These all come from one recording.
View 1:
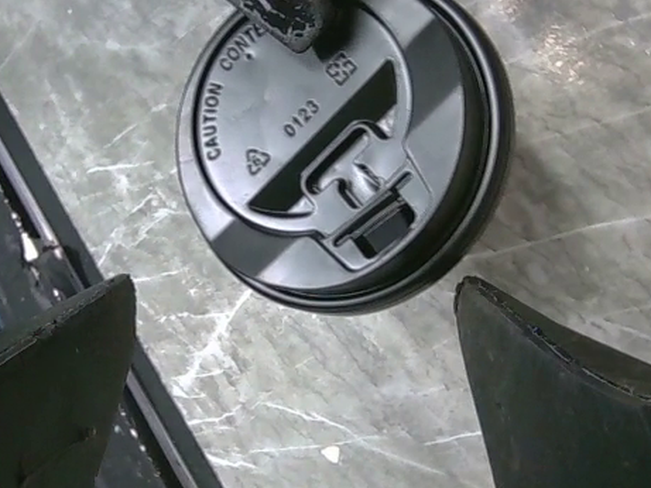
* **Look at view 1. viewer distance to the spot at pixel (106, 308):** 12.8 cm
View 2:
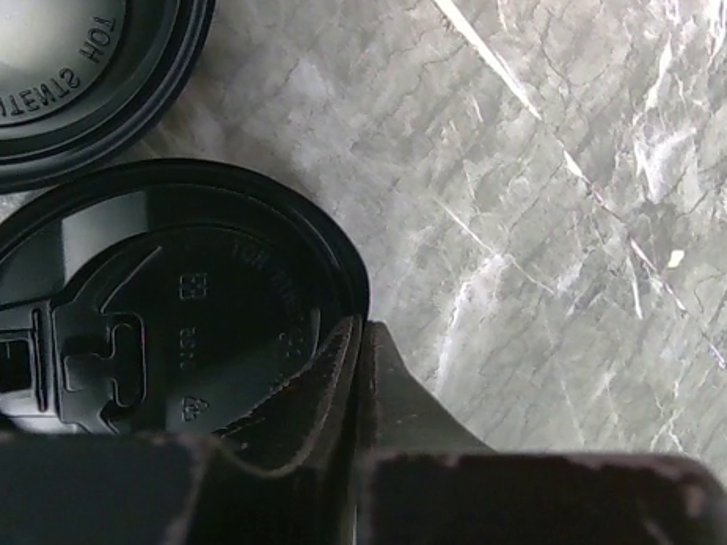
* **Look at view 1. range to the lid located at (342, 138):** 12.9 cm
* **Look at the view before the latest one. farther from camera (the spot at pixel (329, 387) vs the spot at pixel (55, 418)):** The spot at pixel (329, 387)
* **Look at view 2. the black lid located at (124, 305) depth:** 13.4 cm
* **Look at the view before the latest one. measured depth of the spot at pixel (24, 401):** 9.4 cm
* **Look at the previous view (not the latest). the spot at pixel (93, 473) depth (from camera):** 12.4 cm
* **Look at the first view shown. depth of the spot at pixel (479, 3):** 22.8 cm
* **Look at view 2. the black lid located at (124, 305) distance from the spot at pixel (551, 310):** 12.5 cm
